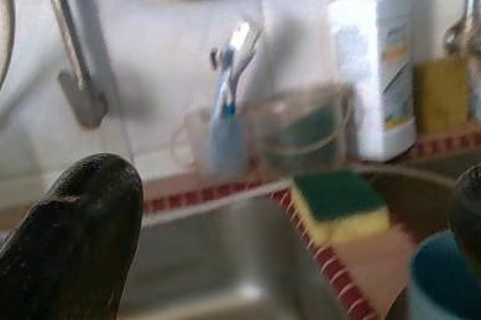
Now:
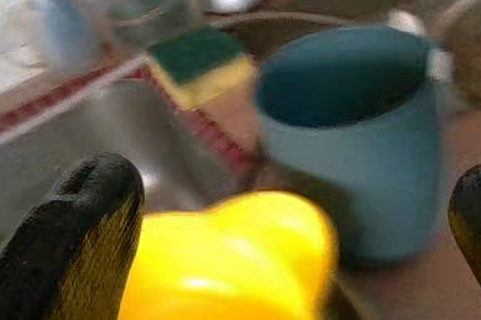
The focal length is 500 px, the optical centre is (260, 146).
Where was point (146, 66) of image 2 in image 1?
[287, 192]
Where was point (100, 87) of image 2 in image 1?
[240, 199]
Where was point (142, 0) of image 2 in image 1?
[298, 134]
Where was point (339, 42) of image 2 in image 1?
out of view
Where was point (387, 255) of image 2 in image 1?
out of view
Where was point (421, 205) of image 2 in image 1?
out of view
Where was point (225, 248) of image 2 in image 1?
out of view
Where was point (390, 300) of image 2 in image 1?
out of view
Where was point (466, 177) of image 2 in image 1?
on the gripper
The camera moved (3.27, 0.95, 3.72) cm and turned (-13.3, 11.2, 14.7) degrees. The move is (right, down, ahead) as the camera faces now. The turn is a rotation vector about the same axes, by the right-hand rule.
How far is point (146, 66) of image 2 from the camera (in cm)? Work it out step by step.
In image 1: (287, 192)
Lens distortion: small
Without the rotation = (287, 192) rotated by (13.3, -11.2, -14.7) degrees = (185, 80)
Parallax in x = 185 − 146 = 39 px
Pixels from centre = 185 − 260 = -75 px
Depth = (focal length × move right − pixels from centre × move ahead) ÷ parallax = (500 × 3.27 − (-75) × 3.72) ÷ 39 = (1635 − (-279)) ÷ 39 = 1914 ÷ 39 = 49.1 cm
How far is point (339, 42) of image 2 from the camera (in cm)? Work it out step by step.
In image 1: out of view, so can't triangulate
Depth ≈ 24.5 cm
